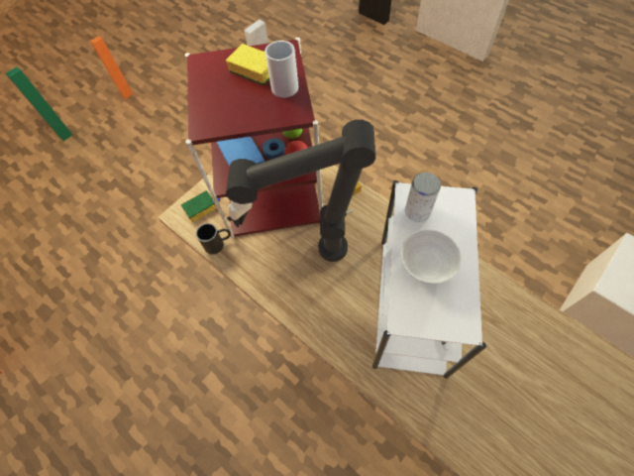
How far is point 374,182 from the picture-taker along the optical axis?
102.30 inches

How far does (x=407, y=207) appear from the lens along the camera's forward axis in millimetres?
1021

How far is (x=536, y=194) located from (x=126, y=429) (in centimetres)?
256.4

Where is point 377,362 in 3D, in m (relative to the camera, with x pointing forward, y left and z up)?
(1.126, -0.164, -0.335)

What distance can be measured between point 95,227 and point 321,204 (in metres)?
1.809

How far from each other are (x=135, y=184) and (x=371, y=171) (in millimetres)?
1515

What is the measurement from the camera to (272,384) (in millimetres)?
2051

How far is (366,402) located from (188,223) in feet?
3.935

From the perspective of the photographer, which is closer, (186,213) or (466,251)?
(466,251)

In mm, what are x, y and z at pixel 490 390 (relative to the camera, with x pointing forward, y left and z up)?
(1164, -485, -424)

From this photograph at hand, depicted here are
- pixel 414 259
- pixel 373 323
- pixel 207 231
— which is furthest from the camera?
pixel 207 231

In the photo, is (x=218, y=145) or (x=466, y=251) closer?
(x=466, y=251)

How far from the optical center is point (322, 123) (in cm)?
285.4

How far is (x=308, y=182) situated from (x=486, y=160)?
1818mm

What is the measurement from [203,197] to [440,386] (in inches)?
38.68

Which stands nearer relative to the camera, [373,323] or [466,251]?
[466,251]

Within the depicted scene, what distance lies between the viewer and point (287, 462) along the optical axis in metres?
1.885

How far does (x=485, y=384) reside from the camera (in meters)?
1.172

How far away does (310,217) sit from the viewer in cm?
144.1

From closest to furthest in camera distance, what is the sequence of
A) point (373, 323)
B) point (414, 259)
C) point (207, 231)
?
1. point (414, 259)
2. point (373, 323)
3. point (207, 231)

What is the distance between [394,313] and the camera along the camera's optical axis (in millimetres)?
931

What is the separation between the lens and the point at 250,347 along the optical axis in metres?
2.142

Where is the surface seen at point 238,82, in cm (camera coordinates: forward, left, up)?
(110.3, 20.8, 41.0)
